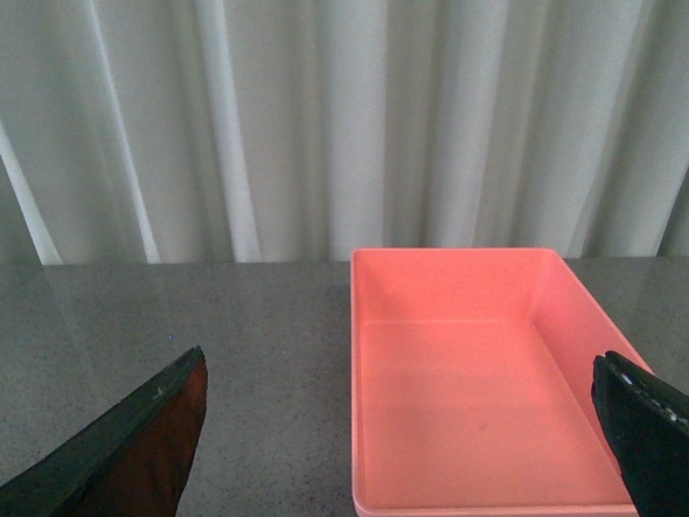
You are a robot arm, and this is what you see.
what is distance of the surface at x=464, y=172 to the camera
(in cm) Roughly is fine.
65
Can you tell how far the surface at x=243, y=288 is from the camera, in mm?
665
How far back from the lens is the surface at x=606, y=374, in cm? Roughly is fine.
9
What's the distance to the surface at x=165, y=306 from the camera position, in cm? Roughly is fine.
63
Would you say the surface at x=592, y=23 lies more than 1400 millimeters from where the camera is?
nope
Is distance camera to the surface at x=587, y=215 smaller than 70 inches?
yep
